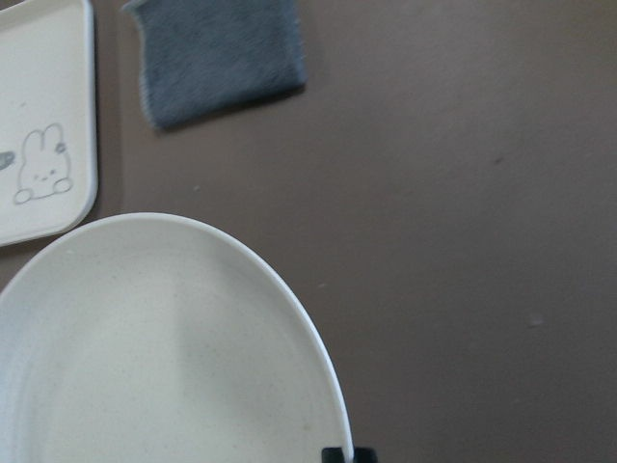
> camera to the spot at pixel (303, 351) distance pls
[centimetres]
19.6 cm
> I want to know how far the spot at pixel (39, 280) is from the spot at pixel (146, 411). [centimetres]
8.0 cm
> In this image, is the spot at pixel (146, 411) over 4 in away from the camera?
yes
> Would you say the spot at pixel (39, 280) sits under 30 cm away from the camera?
yes
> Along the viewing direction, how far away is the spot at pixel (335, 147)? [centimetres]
29.1 cm
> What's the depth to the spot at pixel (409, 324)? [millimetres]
256 mm
